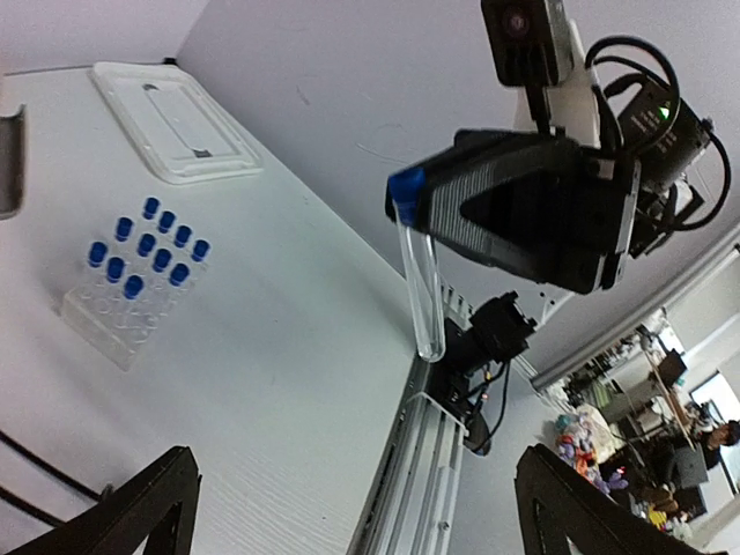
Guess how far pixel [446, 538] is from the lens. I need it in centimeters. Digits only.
35.7
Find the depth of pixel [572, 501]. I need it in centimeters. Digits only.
6.4
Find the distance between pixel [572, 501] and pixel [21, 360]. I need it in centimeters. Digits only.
33.8
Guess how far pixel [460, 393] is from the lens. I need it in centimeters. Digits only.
54.8
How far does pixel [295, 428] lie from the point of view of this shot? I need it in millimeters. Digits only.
358
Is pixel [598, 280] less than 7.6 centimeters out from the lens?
nope
